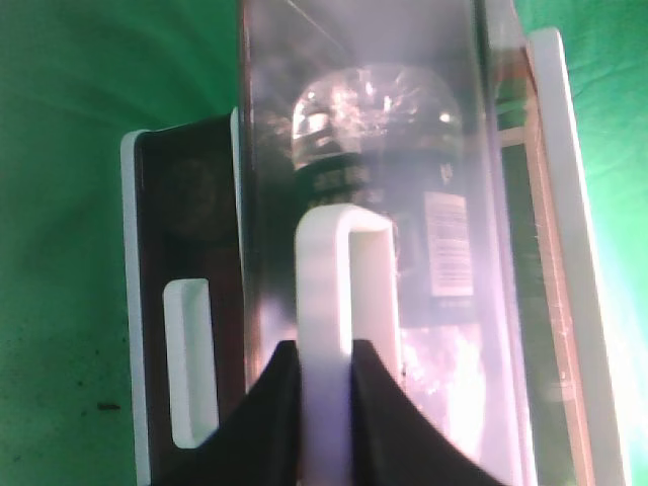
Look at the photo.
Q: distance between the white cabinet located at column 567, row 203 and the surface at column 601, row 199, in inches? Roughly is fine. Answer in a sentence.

The 3D distance between the white cabinet located at column 567, row 203 and the surface at column 601, row 199 comes to 10 in.

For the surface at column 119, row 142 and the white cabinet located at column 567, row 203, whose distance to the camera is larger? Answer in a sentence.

Looking at the surface at column 119, row 142 and the white cabinet located at column 567, row 203, the one further back is the surface at column 119, row 142.

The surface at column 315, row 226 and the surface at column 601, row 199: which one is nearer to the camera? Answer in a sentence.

Of the surface at column 601, row 199 and the surface at column 315, row 226, the one nearer the lens is the surface at column 315, row 226.

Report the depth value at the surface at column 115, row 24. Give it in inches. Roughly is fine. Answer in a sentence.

The camera is separated from the surface at column 115, row 24 by 16 in.

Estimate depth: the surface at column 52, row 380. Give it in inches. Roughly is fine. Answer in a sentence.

The scene depth at the surface at column 52, row 380 is 11 in.

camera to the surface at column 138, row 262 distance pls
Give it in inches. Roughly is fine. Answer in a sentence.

By my estimate, the surface at column 138, row 262 is 14 in from the camera.

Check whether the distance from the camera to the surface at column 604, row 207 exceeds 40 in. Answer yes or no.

no

